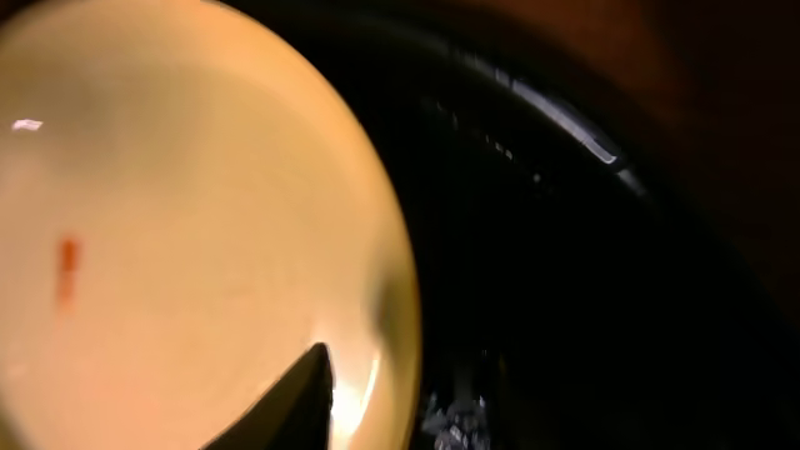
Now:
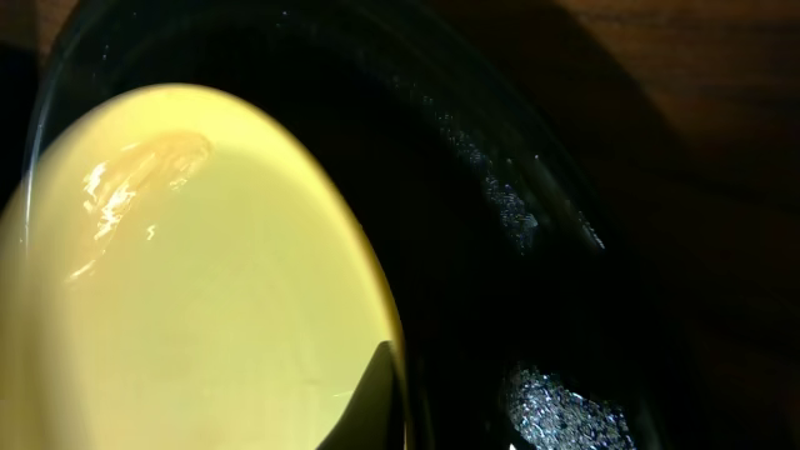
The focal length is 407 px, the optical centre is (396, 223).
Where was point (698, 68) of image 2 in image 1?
out of view
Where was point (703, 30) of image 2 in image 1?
out of view
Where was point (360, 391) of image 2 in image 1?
on the gripper
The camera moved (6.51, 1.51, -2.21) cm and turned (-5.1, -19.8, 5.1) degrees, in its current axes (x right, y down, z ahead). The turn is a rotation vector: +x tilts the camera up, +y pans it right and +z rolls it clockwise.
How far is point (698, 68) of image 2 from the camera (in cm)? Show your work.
In image 1: out of view, so can't triangulate
Estimated depth ~ 7.4 cm
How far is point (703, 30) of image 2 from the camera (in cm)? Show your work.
In image 1: out of view, so can't triangulate
Estimated depth ~ 7.3 cm
